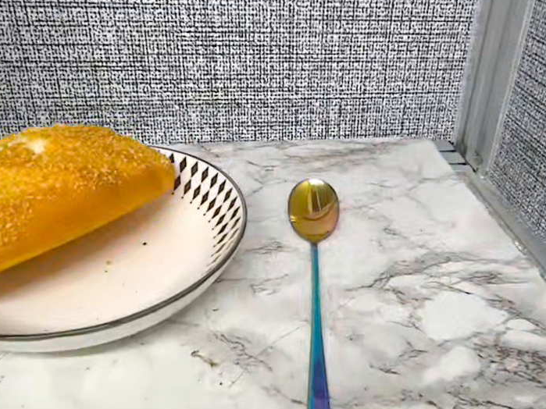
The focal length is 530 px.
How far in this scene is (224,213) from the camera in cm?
36.2

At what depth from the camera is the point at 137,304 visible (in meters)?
0.315

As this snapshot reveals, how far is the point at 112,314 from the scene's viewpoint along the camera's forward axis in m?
0.309

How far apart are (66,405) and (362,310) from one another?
174 mm

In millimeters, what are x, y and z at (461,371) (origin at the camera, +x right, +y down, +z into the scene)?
(105, 87, 278)

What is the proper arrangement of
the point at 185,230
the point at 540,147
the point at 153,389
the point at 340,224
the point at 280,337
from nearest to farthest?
the point at 153,389, the point at 280,337, the point at 185,230, the point at 340,224, the point at 540,147

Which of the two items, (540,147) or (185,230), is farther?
(540,147)

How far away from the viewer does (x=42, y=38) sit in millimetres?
497

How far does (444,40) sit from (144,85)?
0.290 meters

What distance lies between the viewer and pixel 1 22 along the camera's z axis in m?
0.488

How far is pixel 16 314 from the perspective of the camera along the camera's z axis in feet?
1.018

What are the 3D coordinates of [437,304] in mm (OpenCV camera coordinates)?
(106, 60, 327)

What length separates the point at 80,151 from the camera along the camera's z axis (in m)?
0.322

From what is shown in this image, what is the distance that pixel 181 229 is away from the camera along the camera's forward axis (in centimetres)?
37.8

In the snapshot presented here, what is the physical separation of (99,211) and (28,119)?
0.843 feet

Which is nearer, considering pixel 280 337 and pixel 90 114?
pixel 280 337

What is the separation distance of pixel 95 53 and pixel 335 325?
1.112ft

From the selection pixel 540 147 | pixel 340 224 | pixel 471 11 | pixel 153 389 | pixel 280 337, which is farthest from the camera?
pixel 471 11

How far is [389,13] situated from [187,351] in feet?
1.164

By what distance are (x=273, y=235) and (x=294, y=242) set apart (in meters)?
0.018

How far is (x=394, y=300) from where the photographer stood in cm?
33.1

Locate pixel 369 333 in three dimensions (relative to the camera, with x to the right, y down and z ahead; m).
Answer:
(0.058, 0.073, 0.304)

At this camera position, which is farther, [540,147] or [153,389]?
[540,147]
